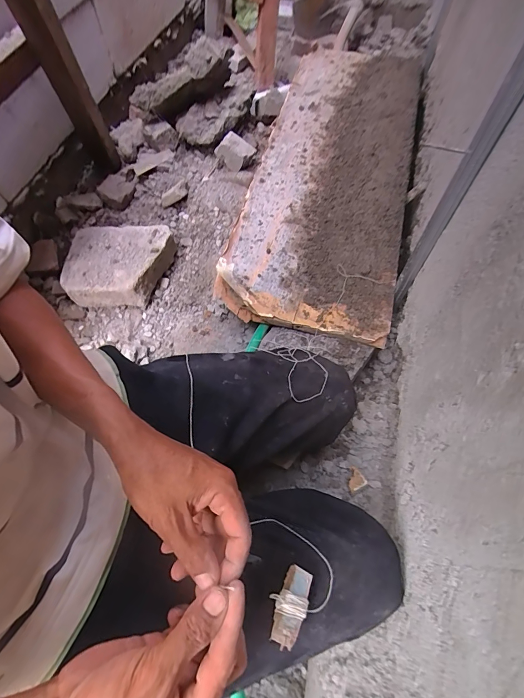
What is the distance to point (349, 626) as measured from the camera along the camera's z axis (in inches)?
14.00

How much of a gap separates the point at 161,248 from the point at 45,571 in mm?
681

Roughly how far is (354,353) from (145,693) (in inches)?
22.85

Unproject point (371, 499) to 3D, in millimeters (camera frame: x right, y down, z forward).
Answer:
(181, 250, 577)

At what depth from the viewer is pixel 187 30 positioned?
1.353 meters

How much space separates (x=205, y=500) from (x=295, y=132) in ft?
3.351

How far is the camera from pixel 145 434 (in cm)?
29.4

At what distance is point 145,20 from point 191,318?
3.393 feet

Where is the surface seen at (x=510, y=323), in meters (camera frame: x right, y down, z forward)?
(0.224, -0.023, 0.314)

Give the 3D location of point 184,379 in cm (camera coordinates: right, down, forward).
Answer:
(-9.8, 3.9, 43.8)

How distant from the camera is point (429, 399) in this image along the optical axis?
461 mm

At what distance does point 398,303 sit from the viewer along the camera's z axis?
0.773 meters

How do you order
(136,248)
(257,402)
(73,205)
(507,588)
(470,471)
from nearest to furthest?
(507,588), (470,471), (257,402), (136,248), (73,205)

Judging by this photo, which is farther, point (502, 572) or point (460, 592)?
point (460, 592)

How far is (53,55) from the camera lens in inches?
29.03

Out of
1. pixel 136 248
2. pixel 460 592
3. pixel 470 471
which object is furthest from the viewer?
pixel 136 248

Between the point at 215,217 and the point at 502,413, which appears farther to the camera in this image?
the point at 215,217

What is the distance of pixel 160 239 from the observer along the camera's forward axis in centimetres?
83.6

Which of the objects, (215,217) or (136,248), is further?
(215,217)

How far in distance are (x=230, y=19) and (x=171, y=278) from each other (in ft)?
4.149

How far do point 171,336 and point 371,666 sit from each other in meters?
0.671

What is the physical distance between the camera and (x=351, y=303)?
0.725 meters

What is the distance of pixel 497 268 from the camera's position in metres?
0.366
